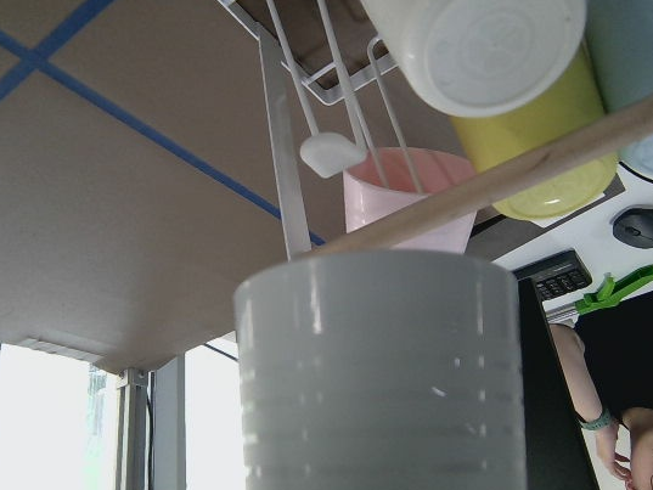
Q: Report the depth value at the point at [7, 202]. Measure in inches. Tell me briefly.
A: In camera coordinates, the point at [7, 202] has a depth of 18.0 in.
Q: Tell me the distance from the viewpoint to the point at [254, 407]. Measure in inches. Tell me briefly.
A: From the lens, the point at [254, 407] is about 4.4 in away.
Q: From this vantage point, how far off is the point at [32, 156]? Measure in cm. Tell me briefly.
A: Relative to the camera, the point at [32, 156] sits at a depth of 41.5 cm.
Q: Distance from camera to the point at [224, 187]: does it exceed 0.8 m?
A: No.
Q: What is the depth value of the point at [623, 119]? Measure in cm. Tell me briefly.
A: The range from the camera to the point at [623, 119] is 20.1 cm.
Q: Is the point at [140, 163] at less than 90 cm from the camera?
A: Yes.
